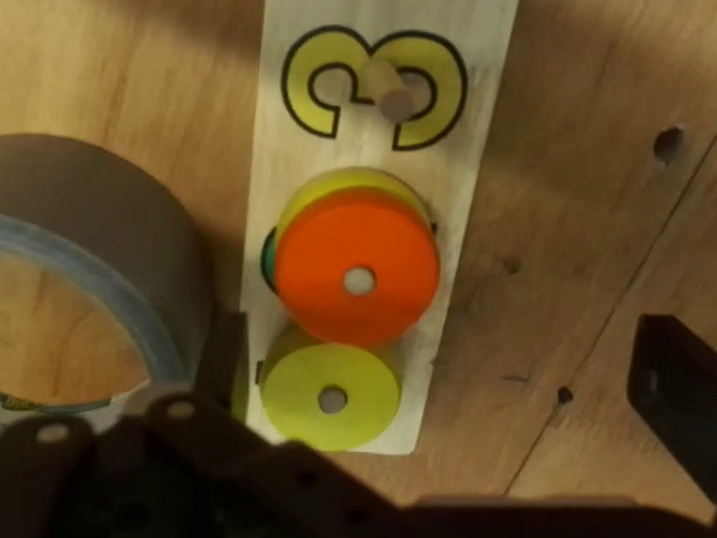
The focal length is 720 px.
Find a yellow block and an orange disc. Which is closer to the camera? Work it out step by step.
Yellow block: at (324, 376), depth ≈ 18.1 cm
Orange disc: at (358, 256), depth ≈ 15.6 cm
Comparison: 15.6 < 18.1
Closer to the camera: orange disc
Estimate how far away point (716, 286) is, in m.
0.195
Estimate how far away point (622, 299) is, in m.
0.197
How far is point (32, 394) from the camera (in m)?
0.211
